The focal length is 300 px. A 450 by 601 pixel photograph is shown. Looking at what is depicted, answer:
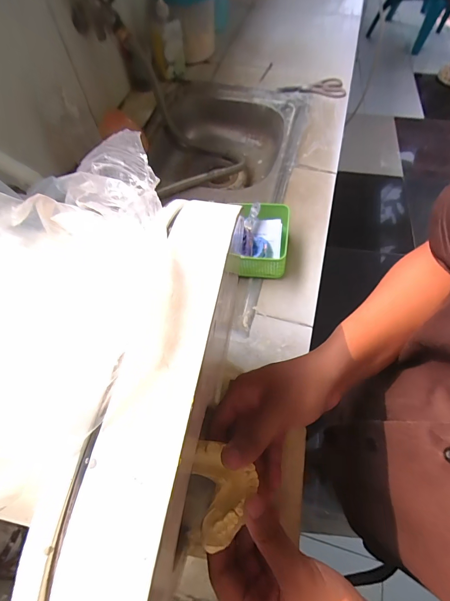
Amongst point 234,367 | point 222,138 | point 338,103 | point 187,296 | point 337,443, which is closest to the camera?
point 187,296

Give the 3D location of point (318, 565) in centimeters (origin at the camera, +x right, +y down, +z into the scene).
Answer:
(6.6, 18.8, 21.6)

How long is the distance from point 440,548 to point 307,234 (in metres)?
0.509

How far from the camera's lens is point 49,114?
1.963ft

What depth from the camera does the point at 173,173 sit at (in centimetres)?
95.0

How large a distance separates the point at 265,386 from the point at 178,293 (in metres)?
0.149

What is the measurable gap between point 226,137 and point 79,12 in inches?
17.52

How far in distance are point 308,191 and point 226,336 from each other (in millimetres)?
387

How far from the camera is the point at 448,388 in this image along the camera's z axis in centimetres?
25.3

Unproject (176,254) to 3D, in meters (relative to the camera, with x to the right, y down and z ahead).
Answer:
(-0.026, -0.025, 0.166)

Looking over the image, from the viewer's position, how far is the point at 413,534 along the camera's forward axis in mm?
238

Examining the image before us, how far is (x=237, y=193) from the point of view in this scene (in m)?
0.701

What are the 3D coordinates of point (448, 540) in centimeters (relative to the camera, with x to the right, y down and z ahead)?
(15.5, 16.7, 21.2)

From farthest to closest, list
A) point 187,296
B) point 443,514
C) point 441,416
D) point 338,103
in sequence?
point 338,103, point 441,416, point 443,514, point 187,296

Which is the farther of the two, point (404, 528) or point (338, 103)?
point (338, 103)

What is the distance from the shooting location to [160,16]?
0.802 metres

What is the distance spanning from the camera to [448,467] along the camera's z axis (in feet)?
0.748

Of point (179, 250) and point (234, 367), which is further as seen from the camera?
point (234, 367)

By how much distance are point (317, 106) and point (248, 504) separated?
0.937m

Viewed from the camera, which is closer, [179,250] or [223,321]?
[179,250]

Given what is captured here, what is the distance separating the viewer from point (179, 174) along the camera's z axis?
95.2 centimetres

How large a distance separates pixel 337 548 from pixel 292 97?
1.334 meters

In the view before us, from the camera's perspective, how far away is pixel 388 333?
0.289 meters
